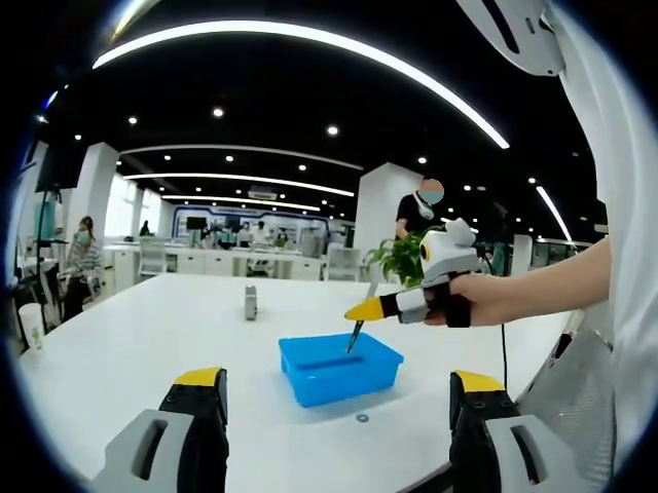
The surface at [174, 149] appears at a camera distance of 2.76 m.
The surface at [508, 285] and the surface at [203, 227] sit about 5.95 m from each other.
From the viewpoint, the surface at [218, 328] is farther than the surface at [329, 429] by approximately 0.23 m.
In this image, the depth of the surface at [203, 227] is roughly 4.69 m.
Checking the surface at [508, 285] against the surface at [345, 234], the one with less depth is the surface at [508, 285].
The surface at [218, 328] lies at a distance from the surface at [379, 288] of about 0.93 m.
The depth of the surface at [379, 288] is 1.22 m.
